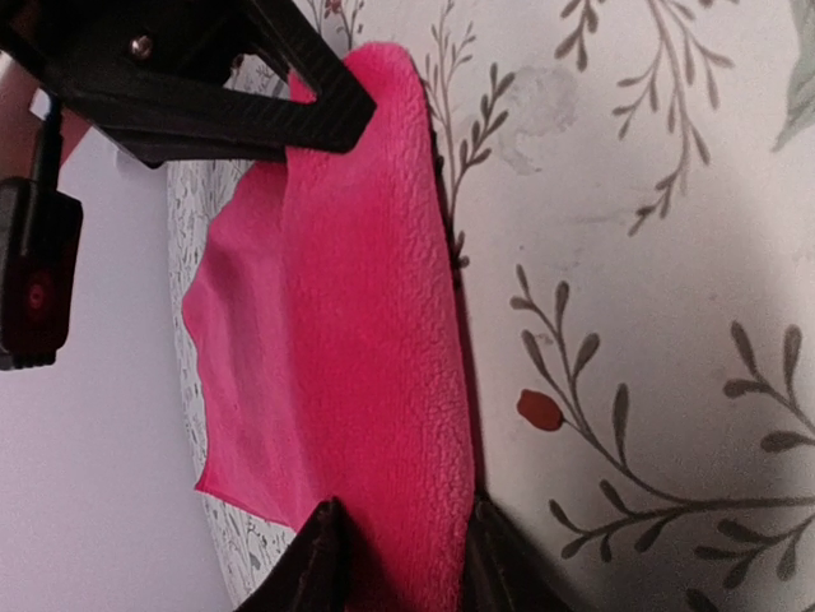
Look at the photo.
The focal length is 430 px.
The TCP must translate sideways to align with the hot pink towel located at (321, 302), by 2 cm left.
Relative to where the jaws point in the wrist view, the hot pink towel located at (321, 302) is 4 cm up.
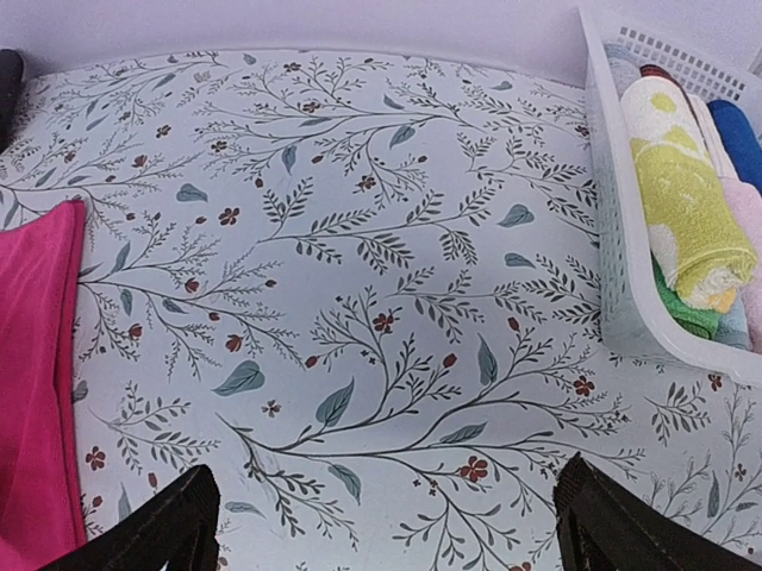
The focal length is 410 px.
The TCP must translate sideways to align with the hot pink towel located at (41, 252), by 29 cm left.
